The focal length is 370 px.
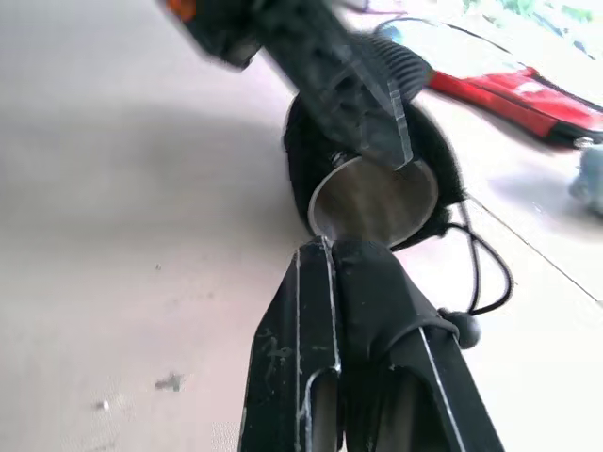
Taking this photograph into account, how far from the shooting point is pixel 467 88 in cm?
43.8

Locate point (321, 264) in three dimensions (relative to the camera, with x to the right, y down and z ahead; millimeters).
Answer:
(5, 7, 73)

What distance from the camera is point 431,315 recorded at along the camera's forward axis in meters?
0.07

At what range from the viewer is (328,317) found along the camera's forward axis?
61mm

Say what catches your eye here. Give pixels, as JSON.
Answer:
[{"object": "thin black cord", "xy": [477, 273]}]

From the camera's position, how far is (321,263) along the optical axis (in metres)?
0.07

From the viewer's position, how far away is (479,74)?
1.467 ft

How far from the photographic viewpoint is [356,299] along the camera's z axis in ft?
0.21

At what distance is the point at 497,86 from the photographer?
0.43m

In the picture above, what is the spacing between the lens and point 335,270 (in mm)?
74
